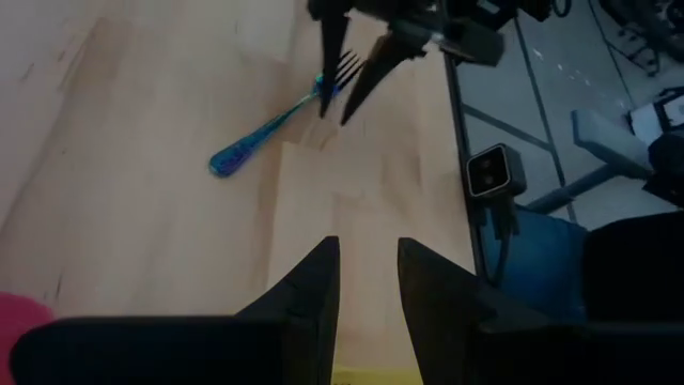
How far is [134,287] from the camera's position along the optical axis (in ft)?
0.630

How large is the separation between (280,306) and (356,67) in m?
0.327

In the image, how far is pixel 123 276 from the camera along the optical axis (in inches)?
7.54

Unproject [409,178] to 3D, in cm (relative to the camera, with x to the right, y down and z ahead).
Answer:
(6.2, -1.7, 33.1)

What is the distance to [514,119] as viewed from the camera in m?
2.384

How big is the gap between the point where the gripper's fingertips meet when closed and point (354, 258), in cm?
16.1

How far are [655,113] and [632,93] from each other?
0.726 m

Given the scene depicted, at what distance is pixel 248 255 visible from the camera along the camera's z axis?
9.04 inches

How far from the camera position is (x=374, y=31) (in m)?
0.389

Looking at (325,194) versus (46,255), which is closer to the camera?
(46,255)

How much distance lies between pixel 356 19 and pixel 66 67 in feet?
0.901

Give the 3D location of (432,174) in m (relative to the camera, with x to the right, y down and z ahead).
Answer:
(0.088, -0.021, 0.347)

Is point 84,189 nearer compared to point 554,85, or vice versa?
point 84,189

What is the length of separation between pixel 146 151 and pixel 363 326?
190mm

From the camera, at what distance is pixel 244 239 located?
23.2 centimetres

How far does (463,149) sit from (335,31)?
212 millimetres

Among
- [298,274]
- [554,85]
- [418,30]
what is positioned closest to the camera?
[298,274]

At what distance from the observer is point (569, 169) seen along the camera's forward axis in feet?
8.141

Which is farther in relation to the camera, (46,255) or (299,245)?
(299,245)

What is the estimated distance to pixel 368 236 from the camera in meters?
0.283

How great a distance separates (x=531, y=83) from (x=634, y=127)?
1590 millimetres

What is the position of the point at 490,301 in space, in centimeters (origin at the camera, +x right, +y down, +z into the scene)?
(2.8, 2.0, 6.6)

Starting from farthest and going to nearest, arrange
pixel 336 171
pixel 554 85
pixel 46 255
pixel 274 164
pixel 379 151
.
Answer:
pixel 554 85, pixel 379 151, pixel 336 171, pixel 274 164, pixel 46 255

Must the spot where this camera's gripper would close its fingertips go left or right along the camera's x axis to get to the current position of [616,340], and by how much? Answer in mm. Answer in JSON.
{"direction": "right", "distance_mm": 19}

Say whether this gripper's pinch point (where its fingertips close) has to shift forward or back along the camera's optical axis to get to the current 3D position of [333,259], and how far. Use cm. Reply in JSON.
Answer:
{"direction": "back", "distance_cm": 2.4}

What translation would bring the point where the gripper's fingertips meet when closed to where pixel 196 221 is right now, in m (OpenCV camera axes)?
(-0.105, -0.002, 0.112)

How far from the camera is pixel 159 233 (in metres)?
0.208
